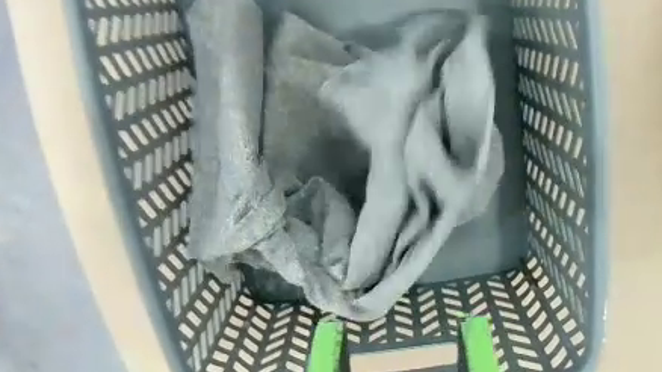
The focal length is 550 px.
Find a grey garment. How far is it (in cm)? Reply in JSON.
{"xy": [389, 130], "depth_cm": 25.8}
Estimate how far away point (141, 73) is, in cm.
25.8
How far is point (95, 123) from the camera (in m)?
0.218
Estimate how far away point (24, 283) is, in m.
1.414
